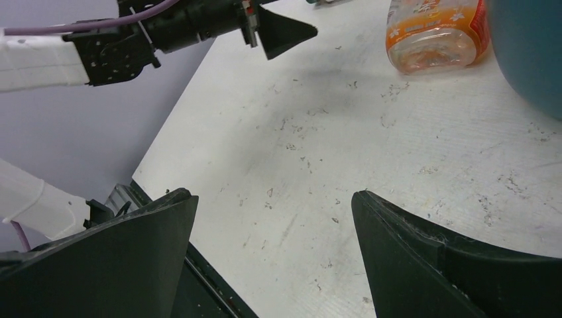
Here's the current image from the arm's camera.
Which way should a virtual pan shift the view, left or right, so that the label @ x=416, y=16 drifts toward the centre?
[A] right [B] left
A
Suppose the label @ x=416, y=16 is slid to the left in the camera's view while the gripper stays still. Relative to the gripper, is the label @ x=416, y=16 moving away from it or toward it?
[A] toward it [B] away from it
A
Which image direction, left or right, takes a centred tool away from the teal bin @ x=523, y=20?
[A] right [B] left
B
